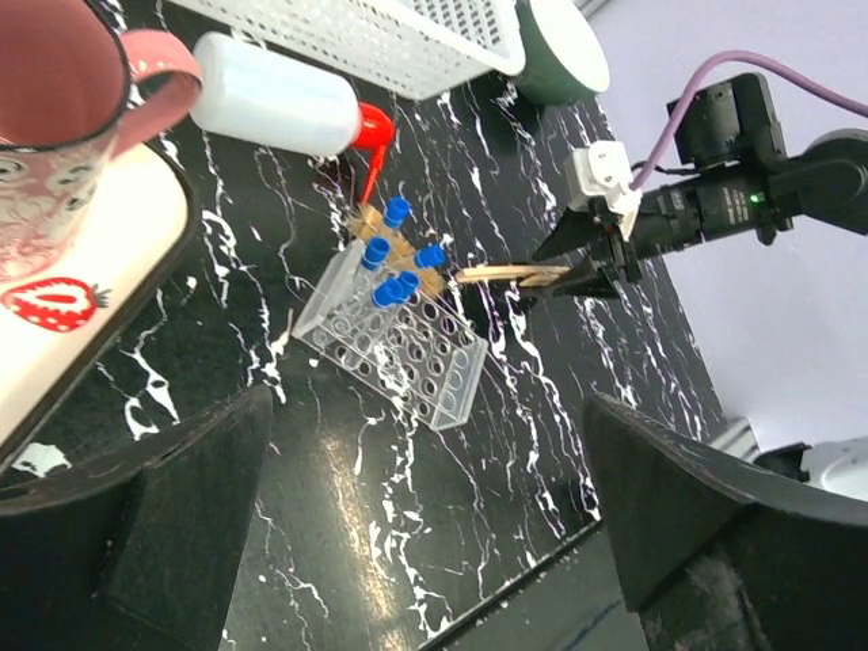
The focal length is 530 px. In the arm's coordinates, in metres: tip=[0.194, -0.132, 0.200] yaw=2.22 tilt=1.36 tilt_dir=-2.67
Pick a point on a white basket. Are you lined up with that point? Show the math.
White basket: pixel (417, 48)
Where the gripper would land if it went straight down: (203, 480)
Gap right in the image: about 0.078 m
Gap up in the image: about 0.334 m
Image right, in the arm's axes = (cos(yaw), sin(yaw)) = (cos(2.22), sin(2.22)) = (-0.605, 0.797)
Image up, in the arm's axes = (-sin(yaw), cos(yaw)) = (-0.797, -0.605)
Move = gap right * image right + gap up * image up = 0.078 * (-0.605, 0.797) + 0.334 * (-0.797, -0.605) = (-0.313, -0.140) m
Goal = tip + move = (0.194, -0.132) + (-0.313, -0.140) = (-0.119, -0.272) m
Distance to move = sqrt((-0.313)^2 + (-0.140)^2) = 0.343 m
Lined up (within 0.02 m)? 0.343 >= 0.02, so no
